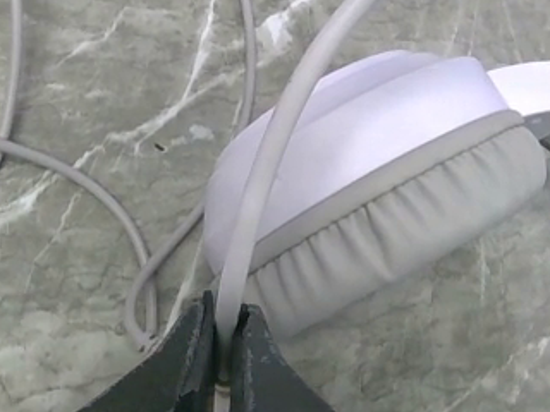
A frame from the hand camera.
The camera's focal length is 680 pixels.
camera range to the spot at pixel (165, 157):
23.7 cm
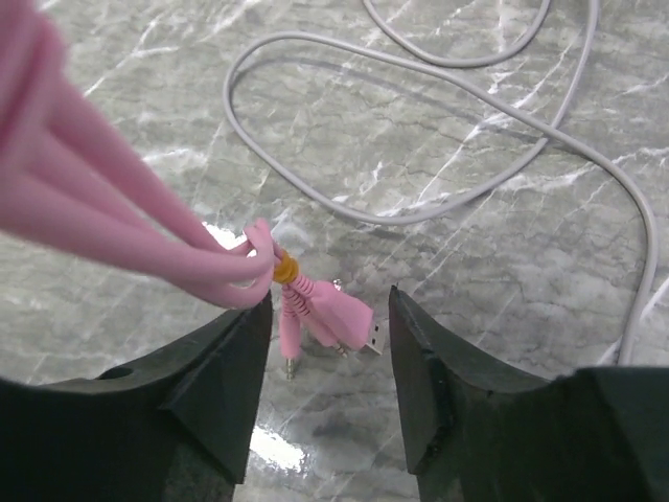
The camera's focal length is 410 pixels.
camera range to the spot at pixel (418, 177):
19.9 cm
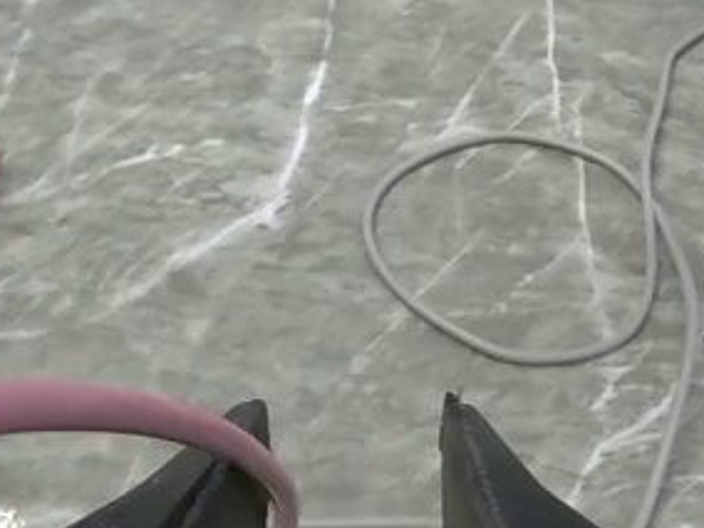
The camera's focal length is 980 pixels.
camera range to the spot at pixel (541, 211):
35.3 cm
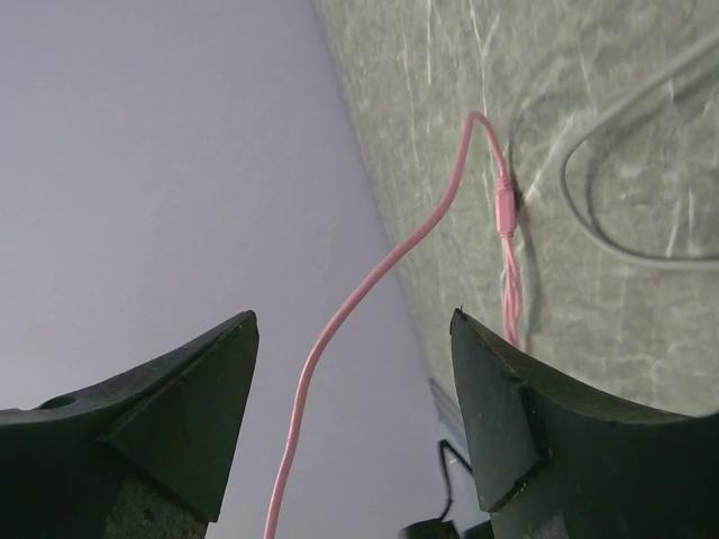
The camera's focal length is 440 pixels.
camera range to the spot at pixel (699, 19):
12.6 cm
